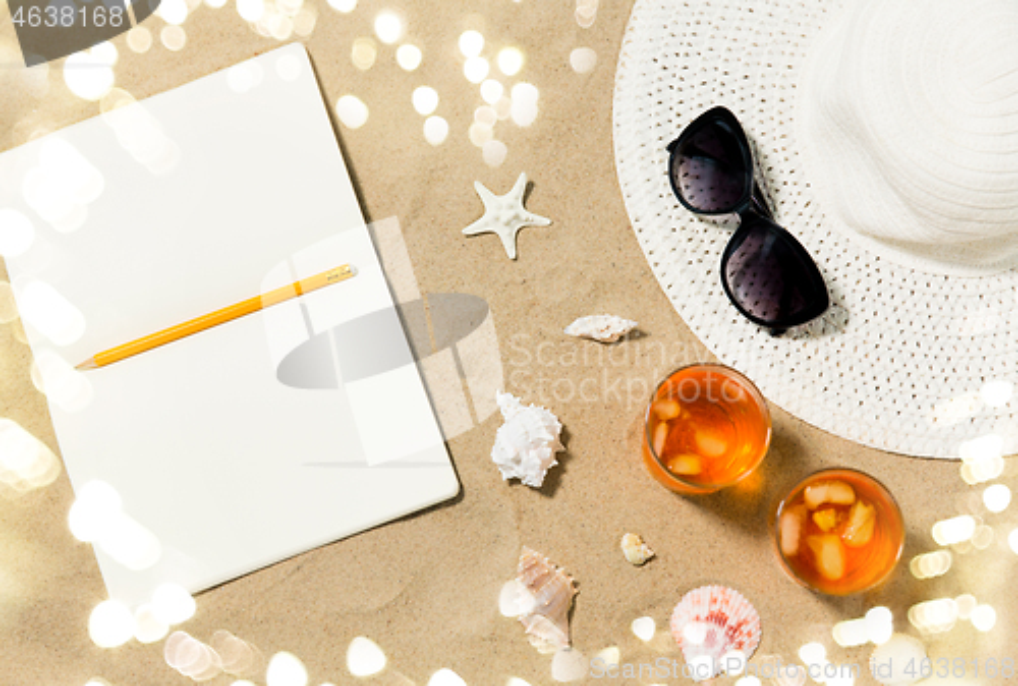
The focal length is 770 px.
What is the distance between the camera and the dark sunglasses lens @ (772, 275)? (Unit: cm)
45.1 centimeters

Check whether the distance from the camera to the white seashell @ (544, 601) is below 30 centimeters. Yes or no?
no

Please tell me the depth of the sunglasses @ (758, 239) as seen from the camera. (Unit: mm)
451 millimeters

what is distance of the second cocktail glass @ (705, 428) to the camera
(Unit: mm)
458 millimeters

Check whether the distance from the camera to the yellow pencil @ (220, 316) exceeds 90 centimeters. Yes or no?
no

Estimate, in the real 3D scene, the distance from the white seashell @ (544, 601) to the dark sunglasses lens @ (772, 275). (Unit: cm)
23.7 centimeters

